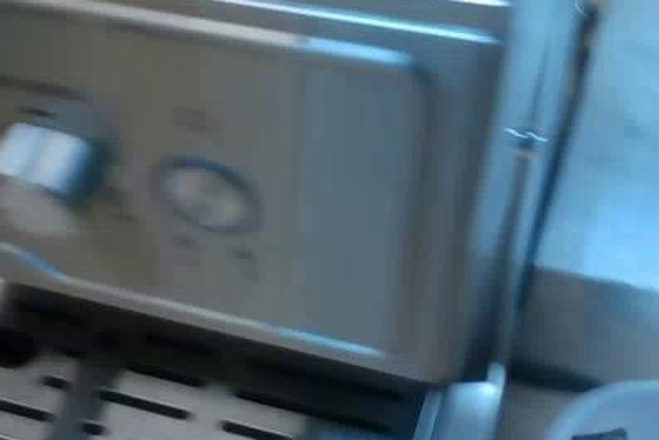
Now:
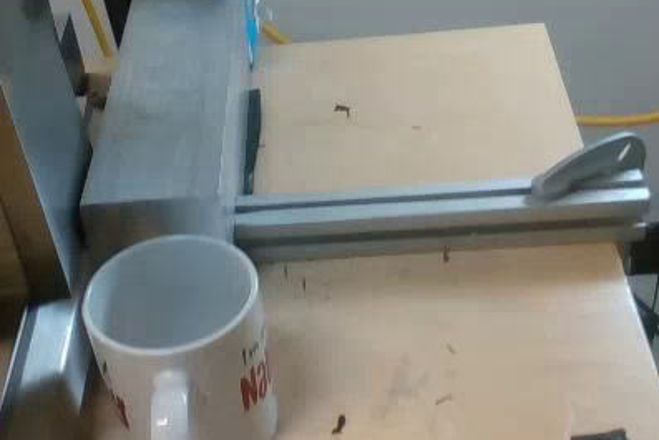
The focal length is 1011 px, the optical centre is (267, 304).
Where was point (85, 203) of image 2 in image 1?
[539, 264]
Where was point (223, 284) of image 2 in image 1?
out of view
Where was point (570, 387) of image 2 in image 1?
out of view
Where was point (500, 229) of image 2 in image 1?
out of view
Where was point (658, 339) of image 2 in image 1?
out of view
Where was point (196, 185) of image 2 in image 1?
out of view
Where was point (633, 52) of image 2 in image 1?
out of view
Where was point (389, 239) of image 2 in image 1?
out of view
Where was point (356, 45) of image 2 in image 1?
out of view
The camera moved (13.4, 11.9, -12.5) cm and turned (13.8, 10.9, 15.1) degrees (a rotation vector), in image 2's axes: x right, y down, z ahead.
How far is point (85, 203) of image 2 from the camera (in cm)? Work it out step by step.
In image 1: (539, 264)
Lens distortion: small
With the camera's turn undone = (539, 264) rotated by (-13.8, -10.9, -15.1) degrees = (356, 462)
Shift in x = 356 - 85 = 271 px
Pixels from centre = 356 - 267 = 89 px
Depth = (focal length * move right - pixels from centre * move ahead) / shift = (1011 * 13.4 - 89 * (-12.5)) / 271 = (13547.4 - (-1112.5)) / 271 = 14659.9 / 271 = 54.1 cm
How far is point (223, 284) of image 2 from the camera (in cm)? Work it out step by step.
In image 1: out of view, so can't triangulate
Depth ≈ 48.8 cm
